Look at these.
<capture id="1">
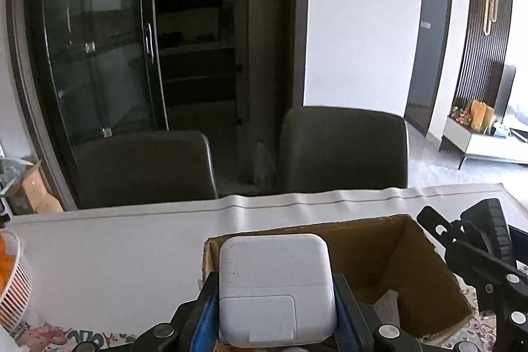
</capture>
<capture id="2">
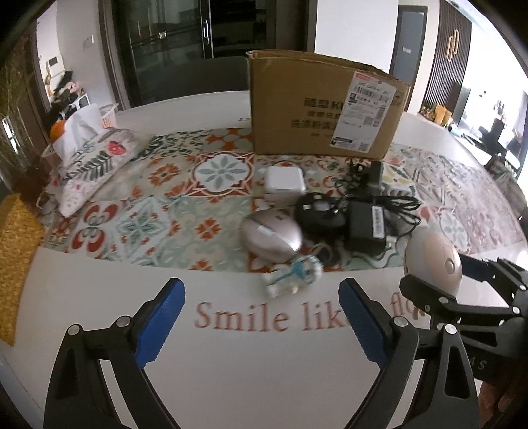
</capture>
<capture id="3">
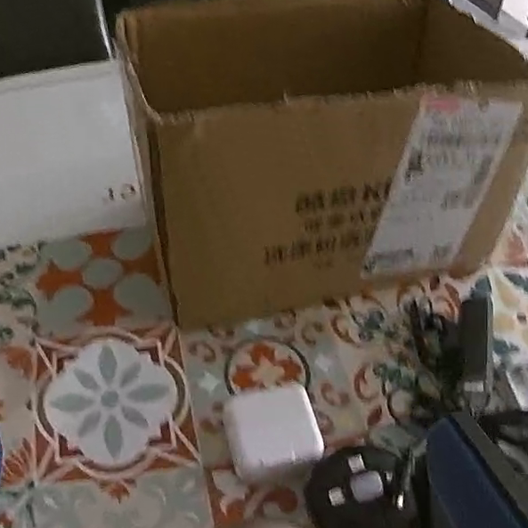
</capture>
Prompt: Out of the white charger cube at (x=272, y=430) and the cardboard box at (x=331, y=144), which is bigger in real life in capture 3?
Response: cardboard box

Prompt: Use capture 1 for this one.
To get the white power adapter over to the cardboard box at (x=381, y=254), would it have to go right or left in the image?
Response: right

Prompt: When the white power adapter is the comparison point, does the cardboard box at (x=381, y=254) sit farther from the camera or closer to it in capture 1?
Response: farther

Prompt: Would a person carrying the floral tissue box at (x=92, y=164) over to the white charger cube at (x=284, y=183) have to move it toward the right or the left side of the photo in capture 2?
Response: right

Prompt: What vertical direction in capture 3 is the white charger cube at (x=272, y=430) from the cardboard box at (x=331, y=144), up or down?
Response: down

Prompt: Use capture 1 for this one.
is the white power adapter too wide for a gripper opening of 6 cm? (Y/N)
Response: N

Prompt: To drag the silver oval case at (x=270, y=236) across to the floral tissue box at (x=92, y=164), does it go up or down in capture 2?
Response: up

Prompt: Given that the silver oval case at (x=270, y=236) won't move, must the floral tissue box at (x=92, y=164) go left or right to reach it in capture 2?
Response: right

